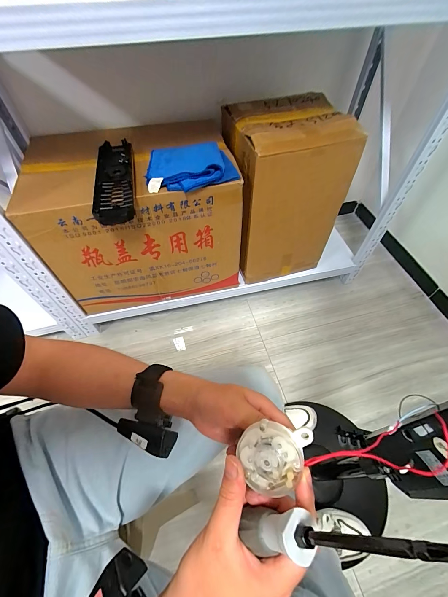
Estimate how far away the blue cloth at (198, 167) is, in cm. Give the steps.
Edges: (146, 182), (237, 169)
True size: about 25.9 cm
Apparent size = sqrt((237 - 146)^2 + (182 - 169)^2) = 92 px
Focal length: about 270 px
Distance = focal length * true size / apparent size = 270 * 25.9 / 92 = 76.0 cm
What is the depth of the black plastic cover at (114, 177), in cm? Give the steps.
Edges: (108, 141), (110, 226)
True size: about 22.3 cm
Apparent size = sqrt((110 - 108)^2 + (226 - 141)^2) = 85 px
Distance = focal length * true size / apparent size = 270 * 22.3 / 85 = 70.8 cm
